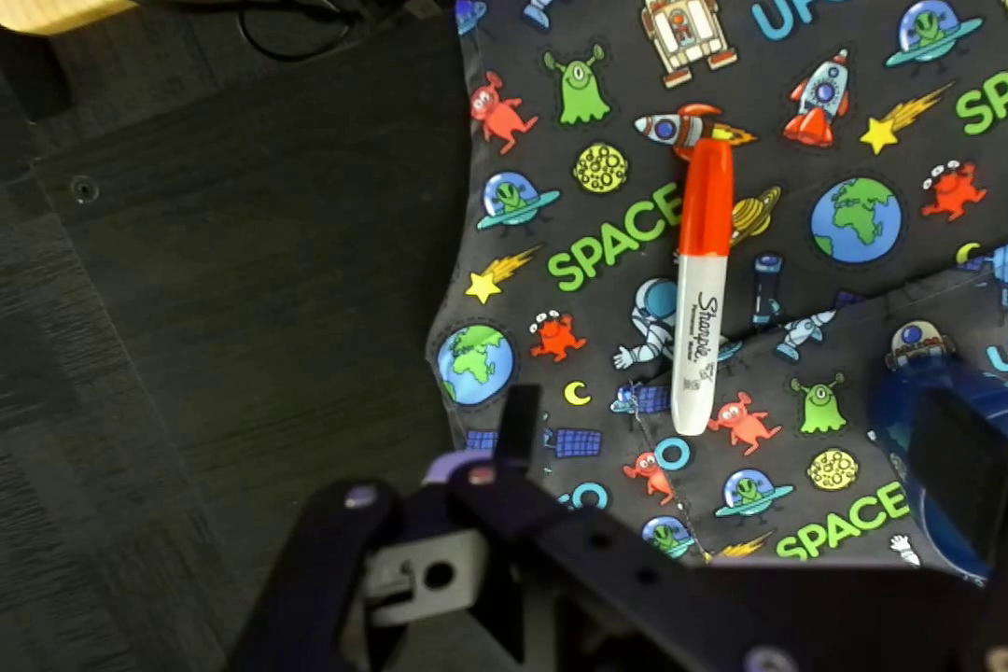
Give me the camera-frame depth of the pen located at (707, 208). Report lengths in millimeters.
298 millimeters
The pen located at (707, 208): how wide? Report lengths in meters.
0.021 meters
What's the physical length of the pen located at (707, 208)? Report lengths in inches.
5.4 inches
